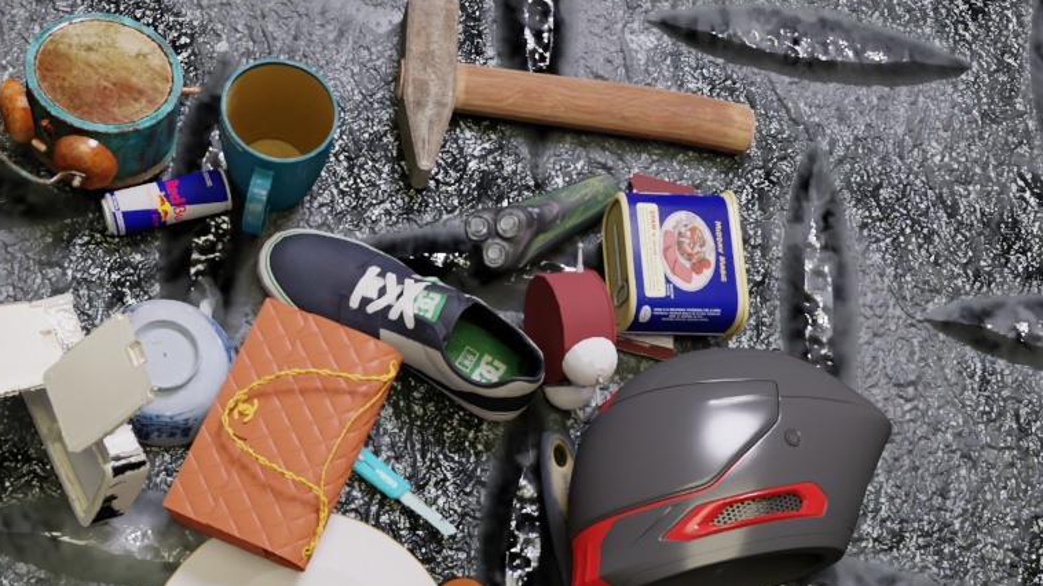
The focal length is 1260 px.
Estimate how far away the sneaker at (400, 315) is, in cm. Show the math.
Edges: (270, 237), (537, 391)
Physical span across the view ≈ 23.0 cm
Apparent span = √((537 - 270)² + (391 - 237)²) = 308 px
Distance = focal length · physical span / apparent span = 1260 · 23.0 / 308 = 94.1 cm
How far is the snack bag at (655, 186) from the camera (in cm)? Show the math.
Edges: (662, 178), (638, 356)
Physical span across the view ≈ 14.5 cm
Apparent span = √((662 - 638)² + (356 - 178)²) = 180 px
Distance = focal length · physical span / apparent span = 1260 · 14.5 / 180 = 101.5 cm
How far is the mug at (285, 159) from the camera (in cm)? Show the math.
Edges: (262, 59), (262, 232)
Physical span across the view ≈ 12.9 cm
Apparent span = 232 - 59 = 173 px
Distance = focal length · physical span / apparent span = 1260 · 12.9 / 173 = 94.0 cm
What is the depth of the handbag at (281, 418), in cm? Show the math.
Edges: (335, 322), (231, 544)
Physical span across the view ≈ 17.4 cm
Apparent span = √((335 - 231)² + (544 - 322)²) = 245 px
Distance = focal length · physical span / apparent span = 1260 · 17.4 / 245 = 89.5 cm
